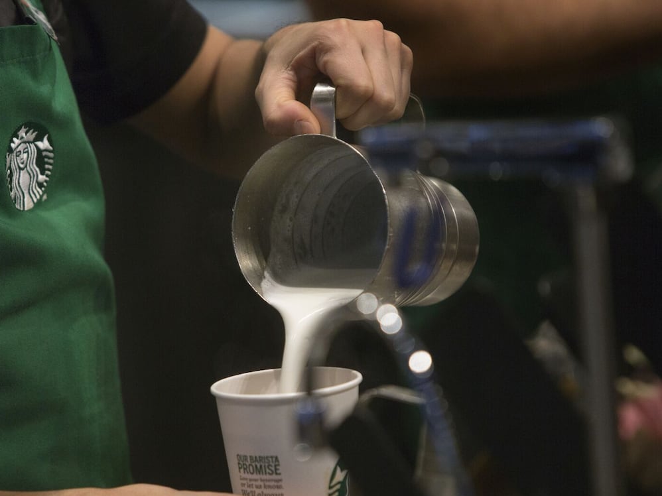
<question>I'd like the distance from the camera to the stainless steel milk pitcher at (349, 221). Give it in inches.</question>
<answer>Approximately 34.0in.</answer>
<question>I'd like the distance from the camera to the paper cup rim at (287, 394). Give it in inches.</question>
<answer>Approximately 31.9in.</answer>
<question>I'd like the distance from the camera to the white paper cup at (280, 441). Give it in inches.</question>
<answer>Approximately 31.8in.</answer>
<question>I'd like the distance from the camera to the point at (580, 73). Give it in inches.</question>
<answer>Approximately 33.1in.</answer>
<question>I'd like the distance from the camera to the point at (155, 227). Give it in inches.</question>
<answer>Approximately 44.6in.</answer>
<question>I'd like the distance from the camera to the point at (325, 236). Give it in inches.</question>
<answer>Approximately 35.3in.</answer>
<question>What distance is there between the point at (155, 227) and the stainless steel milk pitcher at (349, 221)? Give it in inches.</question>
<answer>Approximately 12.0in.</answer>
